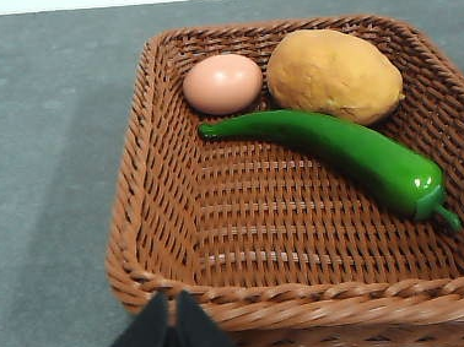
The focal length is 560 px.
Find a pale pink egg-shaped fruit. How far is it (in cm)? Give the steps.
Location: (221, 85)
Edge pixels: (183, 84), (262, 84)
Size in the image = 262 - 183 = 79 px
Real size ≈ 5.6 cm
Depth = focal length * real size / size in the image = 560 * 5.6 / 79 = 39.7 cm
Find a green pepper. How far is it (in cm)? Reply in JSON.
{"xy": [402, 179], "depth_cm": 29.1}
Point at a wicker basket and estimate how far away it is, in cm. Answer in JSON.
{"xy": [303, 269], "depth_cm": 28.0}
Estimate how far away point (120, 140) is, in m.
0.42
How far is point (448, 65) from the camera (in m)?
0.34
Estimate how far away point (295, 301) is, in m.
0.20
